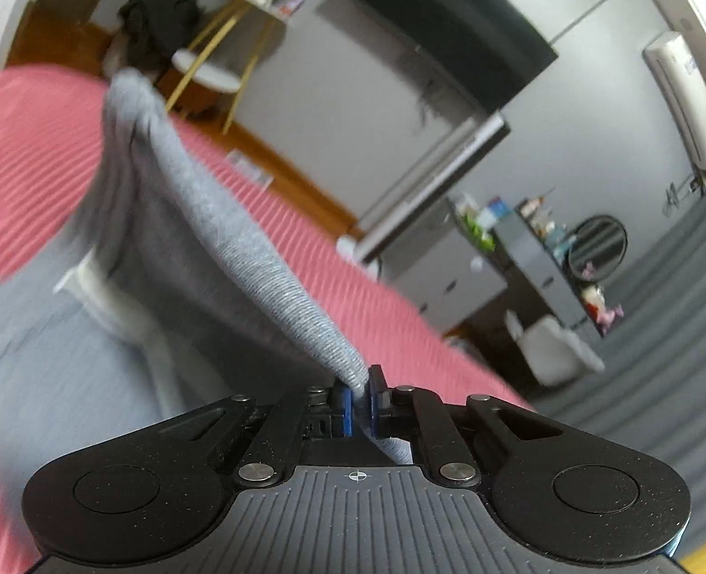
Is the spot at pixel (x=338, y=65) less than 1 metre away from where the picture was taken?

No

The spot at pixel (x=222, y=35) is how far from the camera, in metres? Just the number.

1.13

How far is the spot at pixel (x=338, y=65) away from the spot at pixel (x=460, y=177), in metres? Just the number.

0.88

Give the depth of the spot at pixel (x=460, y=177) relative to the camera. In metres, please. Just the number.

1.52

what depth is the spot at pixel (x=565, y=266) at
In metres, please. Just the number.

1.86

Along the viewing direction, how far away is the spot at pixel (x=548, y=170), in metres? Just the number.

1.64

Along the viewing direction, how far away is the spot at pixel (x=255, y=92), in metres? Just the number.

1.62

How much distance lies between the spot at pixel (x=565, y=266) and the spot at pixel (x=255, y=92), point to point, in metres? Just the number.

2.12

